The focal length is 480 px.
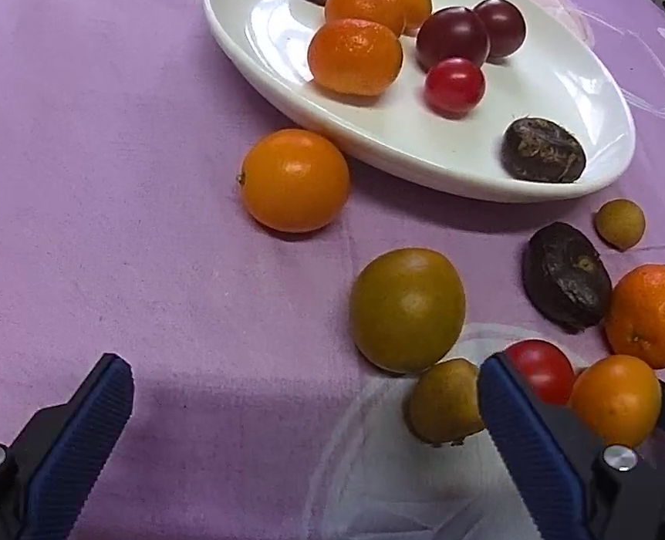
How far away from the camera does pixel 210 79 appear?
0.209 m

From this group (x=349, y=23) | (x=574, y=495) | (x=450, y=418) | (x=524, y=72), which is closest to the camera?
(x=574, y=495)

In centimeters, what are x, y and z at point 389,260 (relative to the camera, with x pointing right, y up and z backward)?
(1.7, 0.3, -14.5)

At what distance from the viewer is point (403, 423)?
0.150 metres

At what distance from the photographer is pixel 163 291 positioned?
0.153 metres

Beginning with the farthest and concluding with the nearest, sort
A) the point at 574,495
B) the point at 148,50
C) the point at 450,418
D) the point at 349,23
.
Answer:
the point at 148,50 > the point at 349,23 > the point at 450,418 > the point at 574,495

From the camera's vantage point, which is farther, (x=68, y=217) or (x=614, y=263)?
(x=614, y=263)

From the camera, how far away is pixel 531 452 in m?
0.087

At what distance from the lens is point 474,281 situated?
184mm

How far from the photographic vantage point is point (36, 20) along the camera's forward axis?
205 mm

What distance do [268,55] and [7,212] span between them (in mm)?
143

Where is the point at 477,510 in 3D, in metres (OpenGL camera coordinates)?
(0.049, -0.081, -0.139)

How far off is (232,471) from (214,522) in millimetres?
17

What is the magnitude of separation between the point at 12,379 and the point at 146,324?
50mm

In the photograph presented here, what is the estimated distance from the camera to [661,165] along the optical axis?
0.890 feet

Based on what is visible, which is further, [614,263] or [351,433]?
[614,263]

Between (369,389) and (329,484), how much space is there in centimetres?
3.5

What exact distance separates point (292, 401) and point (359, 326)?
0.105 feet

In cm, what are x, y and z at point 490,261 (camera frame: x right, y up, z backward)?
(6.6, 0.3, -19.2)

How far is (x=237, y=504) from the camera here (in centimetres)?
12.5

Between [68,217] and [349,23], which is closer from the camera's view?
[68,217]

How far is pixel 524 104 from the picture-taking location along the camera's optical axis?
0.254m

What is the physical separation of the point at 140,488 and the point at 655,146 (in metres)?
0.367
